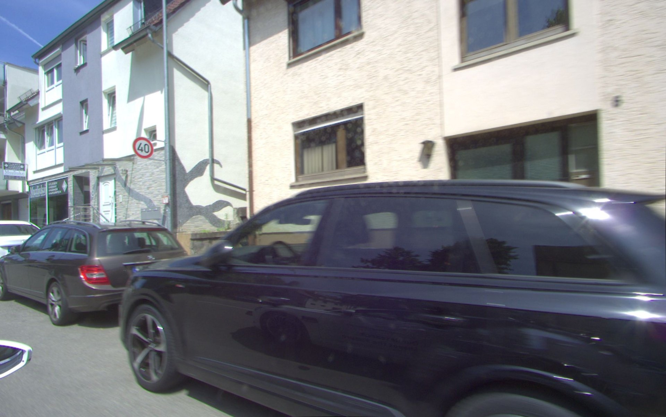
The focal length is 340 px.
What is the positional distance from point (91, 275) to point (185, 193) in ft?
21.4

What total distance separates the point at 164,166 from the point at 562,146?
10.4 meters

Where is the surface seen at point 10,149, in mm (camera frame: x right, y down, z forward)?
(-17950, -3460, 18953)

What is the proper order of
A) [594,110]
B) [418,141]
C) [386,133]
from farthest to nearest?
[386,133] > [418,141] > [594,110]

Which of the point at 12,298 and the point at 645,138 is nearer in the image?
the point at 645,138

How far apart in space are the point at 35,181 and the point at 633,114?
2191 cm

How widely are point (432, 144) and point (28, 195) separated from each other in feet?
77.2

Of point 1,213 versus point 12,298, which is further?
point 1,213

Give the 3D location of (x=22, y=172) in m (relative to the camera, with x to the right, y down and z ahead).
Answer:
(-15.02, -1.97, 16.44)

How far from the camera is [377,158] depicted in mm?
6478

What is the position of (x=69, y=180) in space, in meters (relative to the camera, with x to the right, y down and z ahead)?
(-11.16, -1.37, 14.39)

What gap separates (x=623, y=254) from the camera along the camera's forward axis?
1409 mm

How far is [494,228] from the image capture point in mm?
1808

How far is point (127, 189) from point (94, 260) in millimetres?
8354

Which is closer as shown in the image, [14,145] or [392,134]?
[392,134]

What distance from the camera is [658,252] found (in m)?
1.37

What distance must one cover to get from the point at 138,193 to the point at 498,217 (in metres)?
12.3

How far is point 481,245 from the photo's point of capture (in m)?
1.65

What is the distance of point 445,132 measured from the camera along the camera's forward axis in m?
5.67

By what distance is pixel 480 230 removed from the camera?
1.78 m

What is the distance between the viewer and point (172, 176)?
34.2 ft

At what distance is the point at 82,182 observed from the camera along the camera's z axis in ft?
47.2

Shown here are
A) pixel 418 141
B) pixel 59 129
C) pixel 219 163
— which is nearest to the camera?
pixel 418 141
